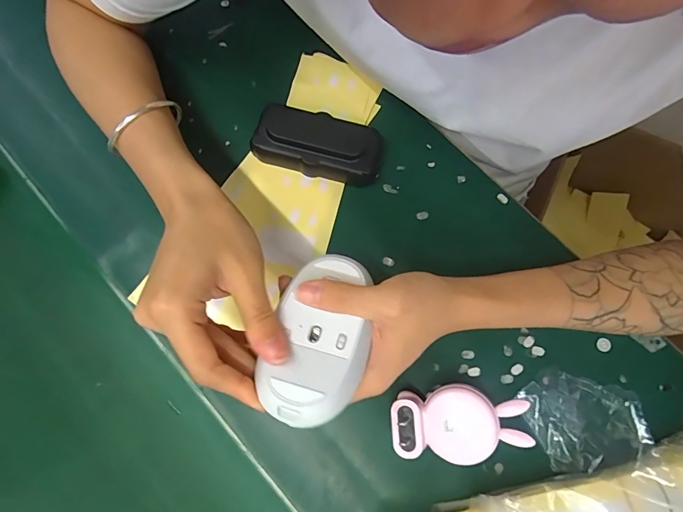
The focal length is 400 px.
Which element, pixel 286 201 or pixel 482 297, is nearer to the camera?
pixel 482 297

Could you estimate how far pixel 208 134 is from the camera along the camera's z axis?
1.176ft

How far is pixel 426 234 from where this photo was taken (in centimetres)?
33.9

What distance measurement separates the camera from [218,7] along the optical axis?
0.39 m

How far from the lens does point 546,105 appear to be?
0.27 m

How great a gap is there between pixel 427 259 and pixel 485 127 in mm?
112

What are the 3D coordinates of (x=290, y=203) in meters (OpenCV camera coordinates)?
(-0.043, -0.045, 0.341)

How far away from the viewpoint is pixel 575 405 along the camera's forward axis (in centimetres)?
28.6

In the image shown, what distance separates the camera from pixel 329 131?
33.7 cm

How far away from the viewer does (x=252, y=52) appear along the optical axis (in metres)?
0.38

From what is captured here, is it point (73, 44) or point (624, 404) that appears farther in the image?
point (73, 44)

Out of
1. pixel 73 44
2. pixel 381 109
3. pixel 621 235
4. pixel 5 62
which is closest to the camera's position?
pixel 73 44

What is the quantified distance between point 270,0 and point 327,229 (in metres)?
0.23

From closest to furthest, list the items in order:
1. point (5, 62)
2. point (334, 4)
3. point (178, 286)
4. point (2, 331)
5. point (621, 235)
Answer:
1. point (178, 286)
2. point (334, 4)
3. point (5, 62)
4. point (2, 331)
5. point (621, 235)

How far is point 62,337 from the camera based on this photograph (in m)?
0.52

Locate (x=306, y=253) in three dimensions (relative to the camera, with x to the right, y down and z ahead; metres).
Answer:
(-0.029, -0.002, 0.330)

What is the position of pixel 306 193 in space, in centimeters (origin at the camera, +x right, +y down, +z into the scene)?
(-3.0, -5.3, 34.4)

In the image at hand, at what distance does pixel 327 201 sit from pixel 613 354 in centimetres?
25.8

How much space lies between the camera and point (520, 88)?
27.2 centimetres

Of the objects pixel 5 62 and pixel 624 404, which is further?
pixel 5 62

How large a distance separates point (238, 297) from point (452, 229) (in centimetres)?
19.5

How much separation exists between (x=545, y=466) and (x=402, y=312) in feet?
0.59

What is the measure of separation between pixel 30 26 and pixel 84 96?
1.230 feet
